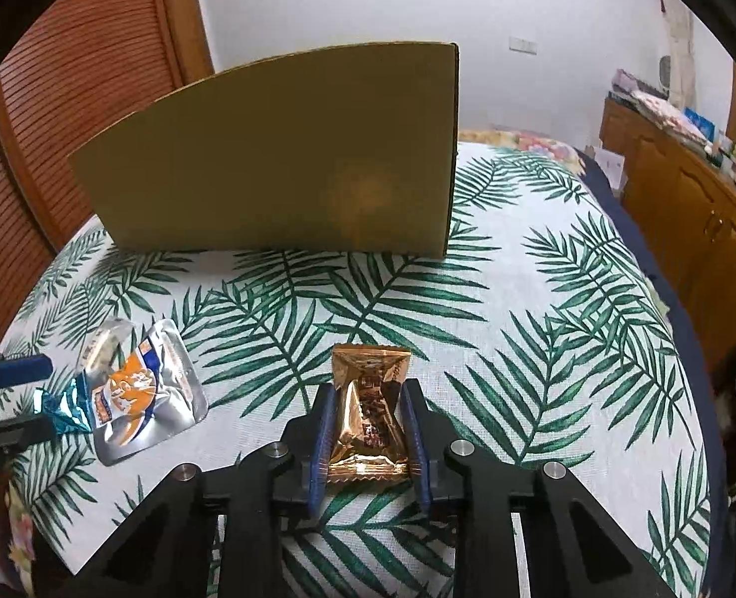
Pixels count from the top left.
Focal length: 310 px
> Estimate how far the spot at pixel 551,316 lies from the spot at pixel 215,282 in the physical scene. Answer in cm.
20.8 cm or so.
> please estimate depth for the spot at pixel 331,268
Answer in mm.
Somewhere near 185 mm.
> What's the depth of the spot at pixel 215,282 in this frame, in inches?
The camera is 7.4 in from the spot at pixel 215,282.
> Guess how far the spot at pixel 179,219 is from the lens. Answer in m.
Depth: 0.190 m.
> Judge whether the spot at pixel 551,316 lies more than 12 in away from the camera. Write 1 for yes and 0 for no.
0
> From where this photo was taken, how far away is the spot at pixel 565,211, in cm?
Estimated at 21.4 cm.
